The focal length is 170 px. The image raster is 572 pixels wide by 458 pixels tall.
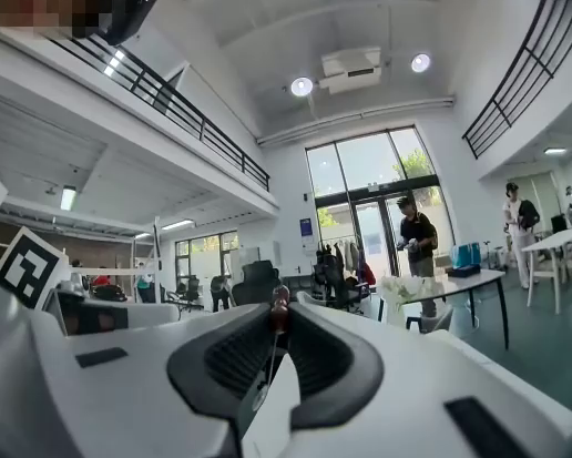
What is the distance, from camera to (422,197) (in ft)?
10.739

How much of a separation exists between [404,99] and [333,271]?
4715 mm

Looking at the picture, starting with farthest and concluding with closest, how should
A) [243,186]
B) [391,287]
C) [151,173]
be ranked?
[243,186], [151,173], [391,287]

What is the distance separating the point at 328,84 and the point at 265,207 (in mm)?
3241

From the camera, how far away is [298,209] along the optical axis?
4.113 m

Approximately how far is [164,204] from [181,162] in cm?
191.3

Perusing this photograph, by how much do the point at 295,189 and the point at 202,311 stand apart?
433.6cm

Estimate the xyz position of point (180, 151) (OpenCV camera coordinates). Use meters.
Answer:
(-1.210, -0.889, 1.610)

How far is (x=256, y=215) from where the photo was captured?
14.494ft

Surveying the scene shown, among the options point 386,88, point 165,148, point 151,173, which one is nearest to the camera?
point 165,148

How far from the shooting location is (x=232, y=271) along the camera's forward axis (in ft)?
13.033

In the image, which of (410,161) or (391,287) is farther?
(410,161)

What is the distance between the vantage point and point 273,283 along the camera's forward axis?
1378mm

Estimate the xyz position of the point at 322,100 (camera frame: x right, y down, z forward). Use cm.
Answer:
(99.3, -346.2, 379.4)

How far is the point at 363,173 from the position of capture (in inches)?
152.99

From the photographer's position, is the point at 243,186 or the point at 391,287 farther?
the point at 243,186

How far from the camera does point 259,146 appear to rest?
4593 mm

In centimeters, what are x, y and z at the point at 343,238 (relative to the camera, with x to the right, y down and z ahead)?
(133.8, 23.6, 381.4)

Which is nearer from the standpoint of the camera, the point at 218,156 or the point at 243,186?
the point at 218,156

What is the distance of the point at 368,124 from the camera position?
371.0 cm

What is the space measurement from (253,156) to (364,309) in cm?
427.9

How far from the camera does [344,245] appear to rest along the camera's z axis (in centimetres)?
357.8

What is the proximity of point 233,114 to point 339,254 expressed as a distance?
416.8 cm
